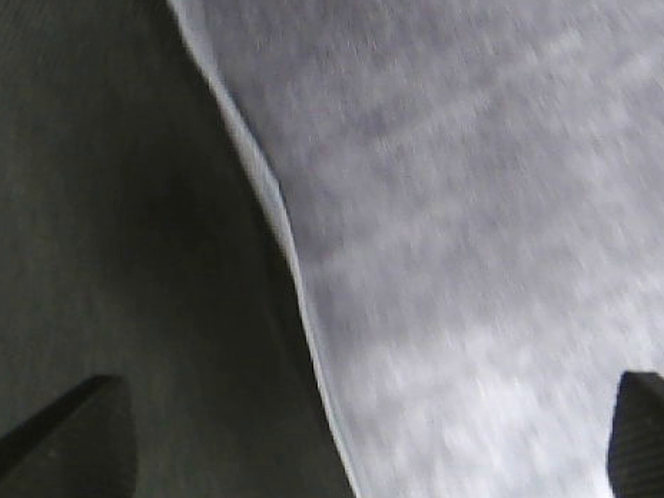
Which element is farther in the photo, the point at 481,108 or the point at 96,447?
the point at 481,108

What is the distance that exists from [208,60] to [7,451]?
0.499ft

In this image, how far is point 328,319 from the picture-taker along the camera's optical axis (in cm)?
23.6

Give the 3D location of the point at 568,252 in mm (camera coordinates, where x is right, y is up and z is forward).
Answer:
(82, -1, 241)

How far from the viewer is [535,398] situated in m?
0.25

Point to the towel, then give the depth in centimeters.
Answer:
[534,213], 23.8 centimeters

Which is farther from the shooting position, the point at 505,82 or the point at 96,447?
the point at 505,82

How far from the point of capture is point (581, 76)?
0.763 ft

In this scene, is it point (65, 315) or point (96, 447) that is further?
point (65, 315)

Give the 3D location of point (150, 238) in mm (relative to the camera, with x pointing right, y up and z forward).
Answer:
(-57, 3, 226)

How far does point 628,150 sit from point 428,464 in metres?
0.13

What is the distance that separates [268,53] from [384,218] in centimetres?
6.4

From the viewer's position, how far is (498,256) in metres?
0.24

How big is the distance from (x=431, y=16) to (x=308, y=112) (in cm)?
5.0

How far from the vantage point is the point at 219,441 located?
239 mm

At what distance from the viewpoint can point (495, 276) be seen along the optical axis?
240 millimetres

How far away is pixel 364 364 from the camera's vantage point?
240mm

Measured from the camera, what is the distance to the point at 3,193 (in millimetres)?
219
